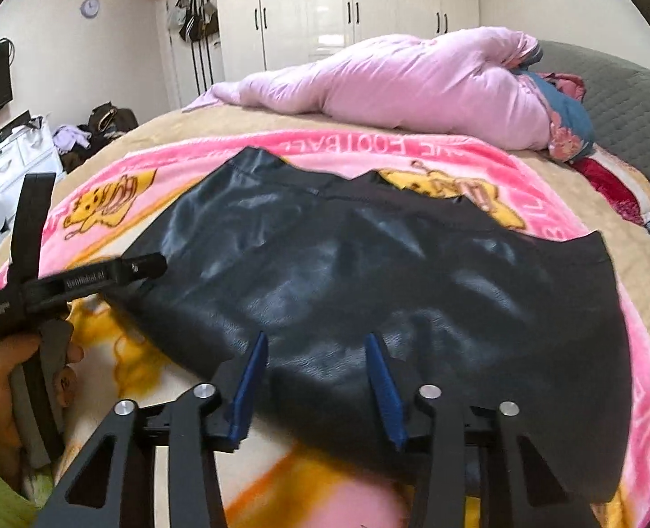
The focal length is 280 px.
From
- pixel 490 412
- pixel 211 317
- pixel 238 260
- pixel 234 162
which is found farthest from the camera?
pixel 234 162

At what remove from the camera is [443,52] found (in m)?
0.479

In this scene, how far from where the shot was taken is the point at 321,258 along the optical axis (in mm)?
205

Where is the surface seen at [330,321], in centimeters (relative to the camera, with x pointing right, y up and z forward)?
(0.4, -3.5, 16.5)

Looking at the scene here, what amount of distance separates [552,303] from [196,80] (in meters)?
3.627

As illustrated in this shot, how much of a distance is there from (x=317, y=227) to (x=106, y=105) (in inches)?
102.21

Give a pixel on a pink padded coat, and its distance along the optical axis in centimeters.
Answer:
(409, 86), 54.6 centimeters

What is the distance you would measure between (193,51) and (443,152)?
331.1 centimetres

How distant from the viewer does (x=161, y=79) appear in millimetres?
2351

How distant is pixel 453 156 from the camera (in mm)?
455

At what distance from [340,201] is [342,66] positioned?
1.894 feet

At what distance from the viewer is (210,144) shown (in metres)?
0.568

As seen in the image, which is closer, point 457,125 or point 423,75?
point 423,75

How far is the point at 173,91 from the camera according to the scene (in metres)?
2.550

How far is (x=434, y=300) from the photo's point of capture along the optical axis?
6.78 inches

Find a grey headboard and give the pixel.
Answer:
(625, 108)

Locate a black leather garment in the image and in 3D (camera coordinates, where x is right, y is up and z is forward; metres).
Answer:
(364, 270), at (0.028, -0.005, 0.197)

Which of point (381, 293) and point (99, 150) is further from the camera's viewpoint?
point (99, 150)

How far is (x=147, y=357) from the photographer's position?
0.181 metres

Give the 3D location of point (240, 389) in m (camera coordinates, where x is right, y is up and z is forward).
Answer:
(-0.027, -0.040, 0.079)
